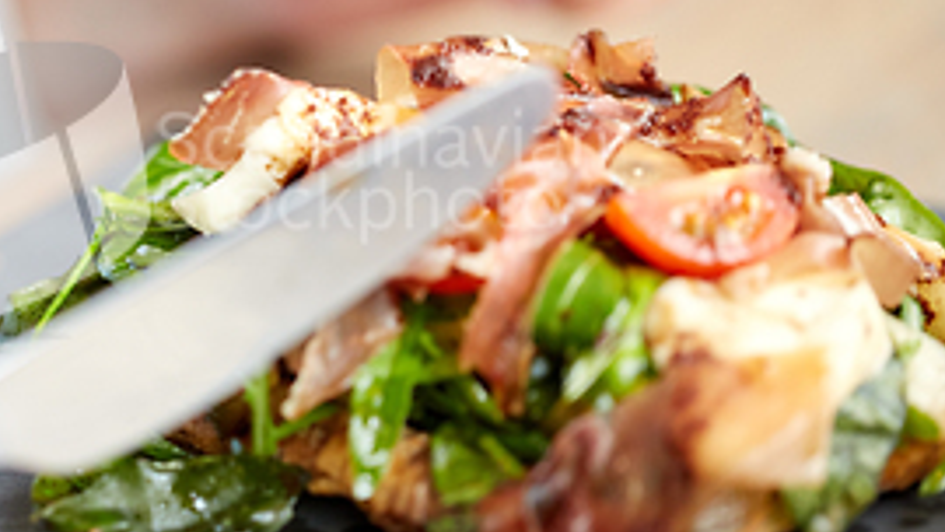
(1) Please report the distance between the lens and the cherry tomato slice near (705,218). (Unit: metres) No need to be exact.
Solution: 0.34 metres
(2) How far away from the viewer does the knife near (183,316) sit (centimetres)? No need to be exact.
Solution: 32 centimetres
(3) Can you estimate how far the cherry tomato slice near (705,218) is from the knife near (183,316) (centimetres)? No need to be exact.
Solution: 8 centimetres
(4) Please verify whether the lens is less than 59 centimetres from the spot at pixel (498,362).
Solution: yep
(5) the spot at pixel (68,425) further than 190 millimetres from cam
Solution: yep
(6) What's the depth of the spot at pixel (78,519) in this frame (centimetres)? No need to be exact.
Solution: 35 centimetres
